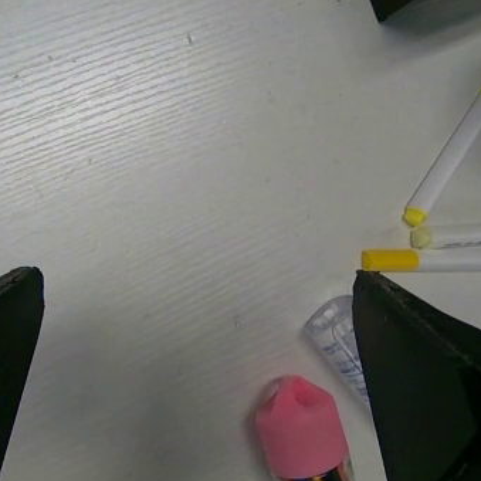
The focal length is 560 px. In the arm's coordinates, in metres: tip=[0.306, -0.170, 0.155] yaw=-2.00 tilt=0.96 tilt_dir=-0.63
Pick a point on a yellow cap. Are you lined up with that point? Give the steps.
Yellow cap: at (390, 263)
Going straight down, the gripper lands at: (133, 263)
Gap right in the image ~ 0.143 m
Gap up in the image ~ 0.000 m
Image right, in the arm's axes = (cos(yaw), sin(yaw)) = (cos(-2.00), sin(-2.00)) = (-0.416, -0.909)
Image up, in the arm's axes = (-sin(yaw), cos(yaw)) = (0.909, -0.416)
Move = gap right * image right + gap up * image up = 0.143 * (-0.416, -0.909) + 0.000 * (0.909, -0.416) = (-0.059, -0.130) m
Target = tip + move = (0.306, -0.170) + (-0.059, -0.130) = (0.247, -0.300) m
Length of the move = sqrt((-0.059)**2 + (-0.130)**2) = 0.143 m
Lined up (within 0.02 m)? 0.143 >= 0.02, so no
